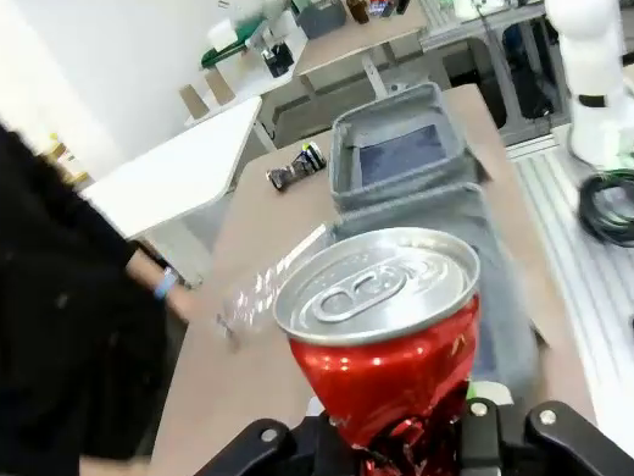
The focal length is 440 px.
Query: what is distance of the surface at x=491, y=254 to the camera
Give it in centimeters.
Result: I'd say 53.4 cm.
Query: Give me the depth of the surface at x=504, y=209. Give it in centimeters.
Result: Around 60.4 cm.
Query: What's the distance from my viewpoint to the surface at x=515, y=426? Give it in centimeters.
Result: It's roughly 9.4 cm from the lens.
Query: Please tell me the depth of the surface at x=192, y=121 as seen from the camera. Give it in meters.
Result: It's about 1.988 m away.
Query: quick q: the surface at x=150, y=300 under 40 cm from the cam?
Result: no
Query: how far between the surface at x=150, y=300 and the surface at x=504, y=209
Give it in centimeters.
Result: About 61.4 cm apart.
